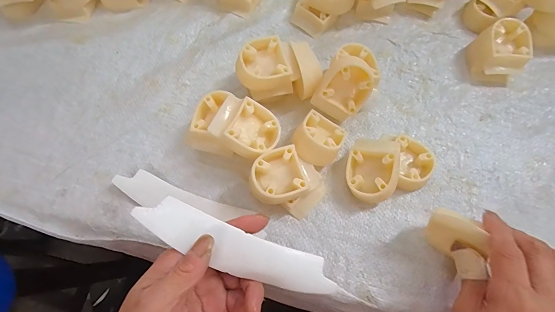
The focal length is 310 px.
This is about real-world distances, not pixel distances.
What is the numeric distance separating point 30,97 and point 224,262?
0.309 meters

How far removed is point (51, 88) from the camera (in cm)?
35.4

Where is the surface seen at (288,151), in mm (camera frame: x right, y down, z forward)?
(10, -4, 289)

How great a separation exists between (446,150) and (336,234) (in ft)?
0.508

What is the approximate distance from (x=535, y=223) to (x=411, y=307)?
15.3 cm

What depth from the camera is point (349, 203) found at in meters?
0.311

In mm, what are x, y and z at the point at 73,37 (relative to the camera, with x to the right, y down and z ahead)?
(-248, -144, 375)

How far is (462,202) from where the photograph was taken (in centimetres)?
31.0

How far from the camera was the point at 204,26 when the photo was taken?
0.392 meters

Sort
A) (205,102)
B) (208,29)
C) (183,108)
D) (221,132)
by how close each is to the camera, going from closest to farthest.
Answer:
1. (221,132)
2. (205,102)
3. (183,108)
4. (208,29)

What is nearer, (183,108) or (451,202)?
(451,202)

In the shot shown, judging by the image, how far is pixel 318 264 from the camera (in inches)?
9.35

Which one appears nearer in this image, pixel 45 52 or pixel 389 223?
pixel 389 223

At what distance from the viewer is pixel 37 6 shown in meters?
0.396

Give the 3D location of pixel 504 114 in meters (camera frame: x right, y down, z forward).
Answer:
(0.257, -0.046, 0.347)

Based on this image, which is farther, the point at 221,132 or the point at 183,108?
the point at 183,108

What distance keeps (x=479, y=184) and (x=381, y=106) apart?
0.425ft

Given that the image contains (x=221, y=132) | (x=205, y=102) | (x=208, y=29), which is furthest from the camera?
(x=208, y=29)

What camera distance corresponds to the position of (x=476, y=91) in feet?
1.181

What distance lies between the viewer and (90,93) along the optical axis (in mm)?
352

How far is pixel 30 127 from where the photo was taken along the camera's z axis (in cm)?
33.7

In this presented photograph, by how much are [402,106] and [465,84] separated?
0.083 metres
